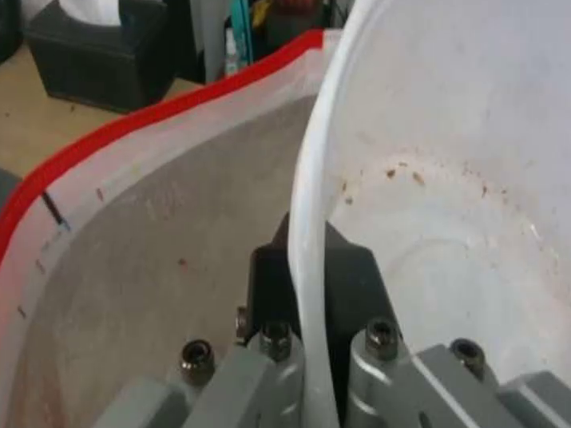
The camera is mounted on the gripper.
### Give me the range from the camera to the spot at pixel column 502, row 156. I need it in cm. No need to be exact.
21 centimeters

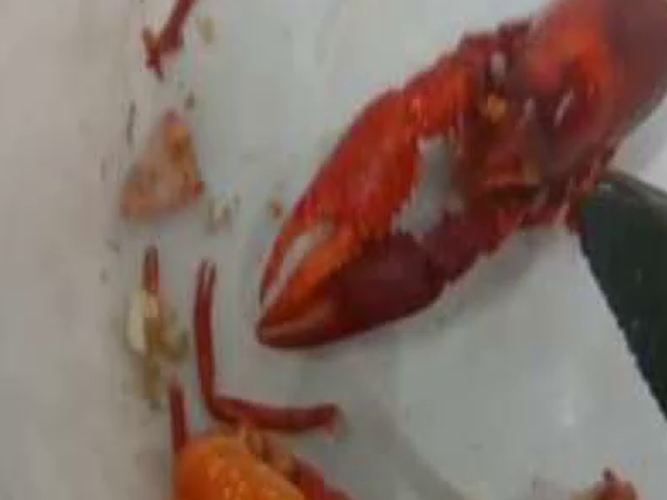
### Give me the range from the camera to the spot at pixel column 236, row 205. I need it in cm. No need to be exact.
16 centimeters

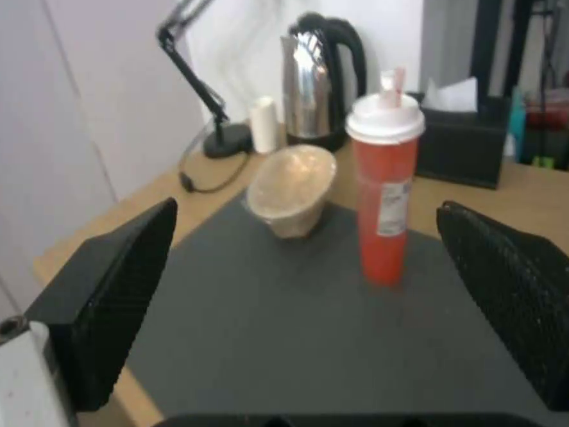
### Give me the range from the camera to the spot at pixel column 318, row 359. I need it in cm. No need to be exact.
38 centimeters

